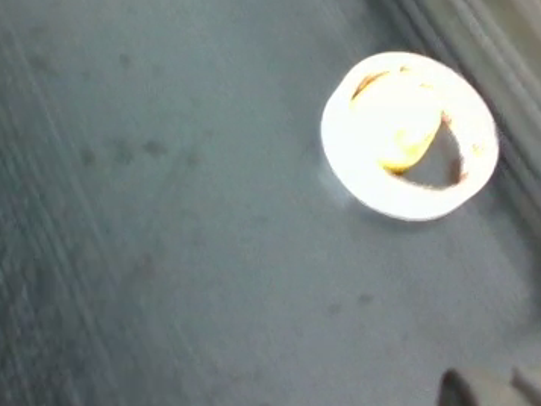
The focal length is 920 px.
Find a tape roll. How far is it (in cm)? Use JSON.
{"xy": [393, 196], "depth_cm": 48.2}
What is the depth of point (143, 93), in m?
0.487
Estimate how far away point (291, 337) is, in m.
0.445
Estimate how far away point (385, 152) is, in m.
0.486
